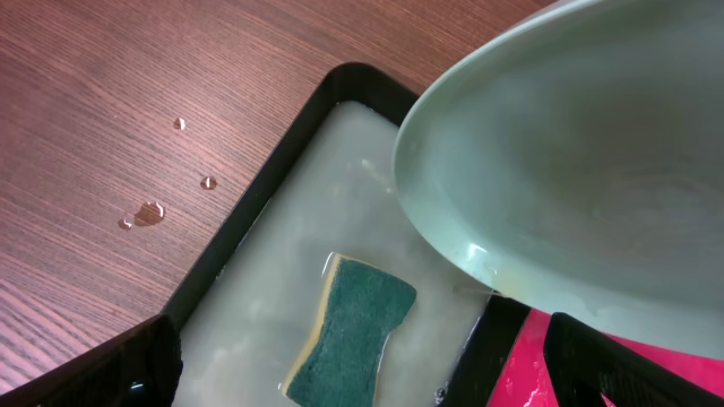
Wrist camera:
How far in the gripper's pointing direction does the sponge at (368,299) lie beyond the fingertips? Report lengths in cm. 10.6 centimetres ahead.
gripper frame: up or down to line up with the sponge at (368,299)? Move the gripper down.
